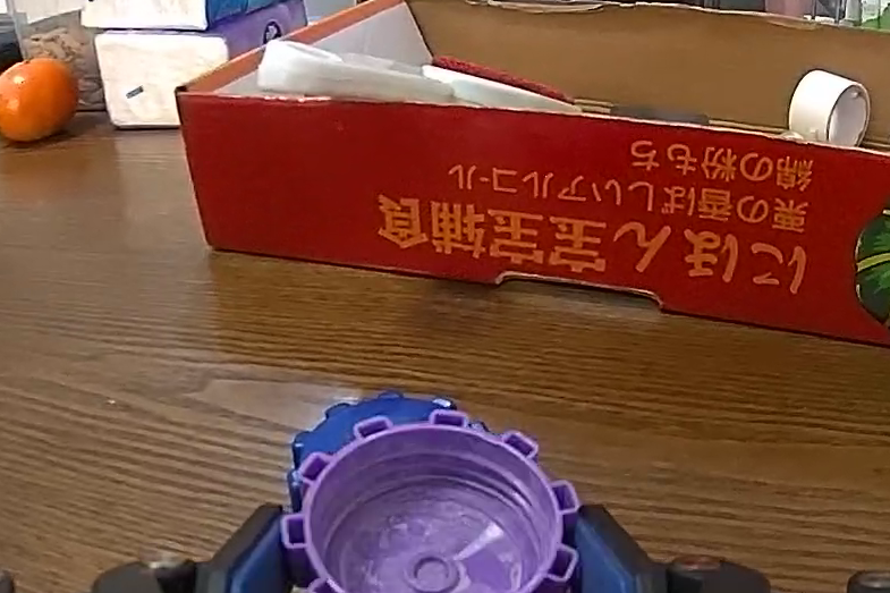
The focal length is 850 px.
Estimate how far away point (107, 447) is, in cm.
24.5
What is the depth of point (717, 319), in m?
0.287
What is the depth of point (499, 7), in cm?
47.8
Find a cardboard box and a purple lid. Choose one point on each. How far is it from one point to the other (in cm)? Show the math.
Cardboard box: pixel (880, 242), depth ~ 24.5 cm
Purple lid: pixel (426, 544), depth ~ 14.5 cm
Gap across the image ~ 16.0 cm
Depth gap = 24.5 - 14.5 = 10.0 cm
Total distance = sqrt(gap across the image**2 + depth gap**2) = sqrt(16.0**2 + 10.0**2) = 18.9 cm
